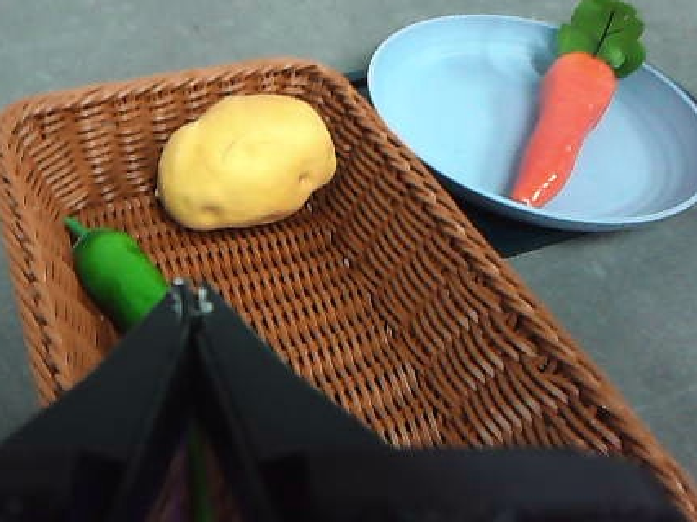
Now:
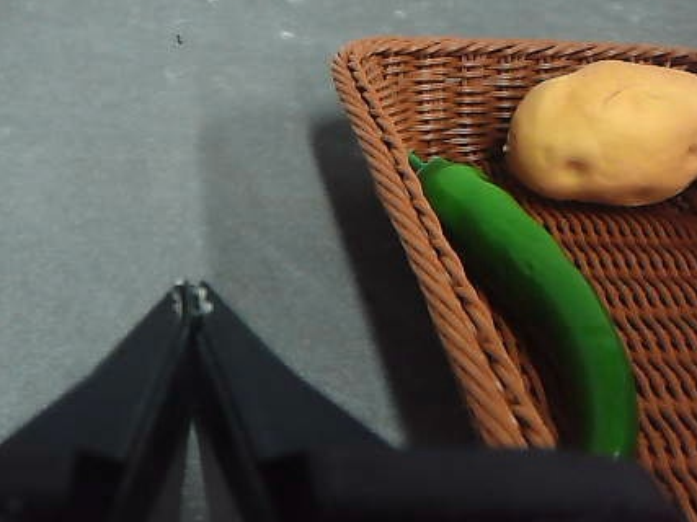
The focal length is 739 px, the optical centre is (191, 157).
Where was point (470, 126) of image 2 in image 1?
[136, 161]
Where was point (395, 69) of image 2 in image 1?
[53, 127]
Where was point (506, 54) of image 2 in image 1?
[155, 93]
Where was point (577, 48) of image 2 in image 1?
[217, 74]
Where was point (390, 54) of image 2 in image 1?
[45, 115]
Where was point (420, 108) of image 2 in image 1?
[86, 155]
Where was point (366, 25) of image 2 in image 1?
[53, 20]
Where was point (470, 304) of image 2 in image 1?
hidden
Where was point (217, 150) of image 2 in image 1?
out of view
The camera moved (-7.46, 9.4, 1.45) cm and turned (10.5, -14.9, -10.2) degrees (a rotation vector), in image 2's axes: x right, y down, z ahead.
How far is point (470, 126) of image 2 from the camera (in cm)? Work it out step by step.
In image 1: (136, 161)
Lens distortion: small
With the camera's turn undone = (136, 161) rotated by (-10.5, 14.9, 10.2) degrees = (318, 307)
Parallax in y = 307 − 126 = 181 px
Pixels from centre = 307 − 157 = 150 px
Depth = (focal length × move down − pixels from centre × move ahead) ÷ parallax = (739 × 9.4 − 150 × 1.45) ÷ 181 = (6946.6 − 217.5) ÷ 181 = 6729.1 ÷ 181 = 37.2 cm
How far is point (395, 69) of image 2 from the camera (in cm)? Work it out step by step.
In image 1: (53, 127)
Lens distortion: small
With the camera's turn undone = (53, 127) rotated by (-10.5, 14.9, 10.2) degrees = (241, 256)
Parallax in y = 256 − 69 = 187 px
Pixels from centre = 256 − 157 = 99 px
Depth = (focal length × move down − pixels from centre × move ahead) ÷ parallax = (739 × 9.4 − 99 × 1.45) ÷ 187 = (6946.6 − 143.55) ÷ 187 = 6803.05 ÷ 187 = 36.4 cm
